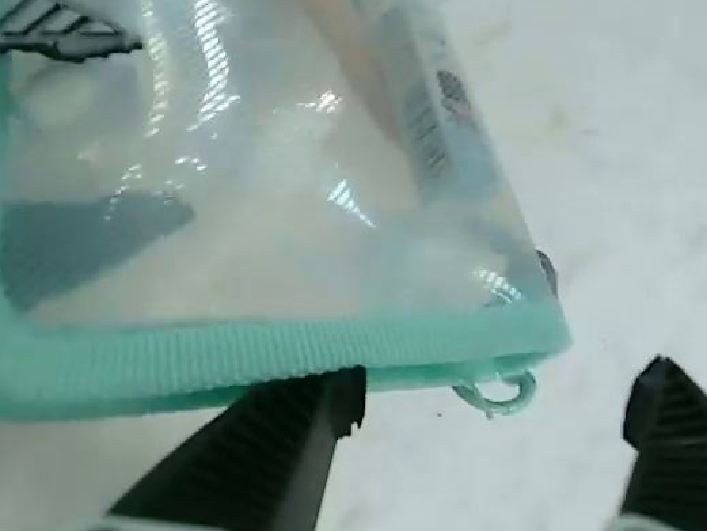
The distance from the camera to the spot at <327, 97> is 18.6 centimeters.
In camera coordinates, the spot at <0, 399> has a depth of 8.5 centimeters.
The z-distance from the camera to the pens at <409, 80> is 18.1 centimeters.
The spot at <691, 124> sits 26.0 centimeters from the camera.
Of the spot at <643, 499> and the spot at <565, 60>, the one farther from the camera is the spot at <565, 60>.
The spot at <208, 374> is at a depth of 9.3 centimeters.
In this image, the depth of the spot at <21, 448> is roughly 24.0 centimeters.
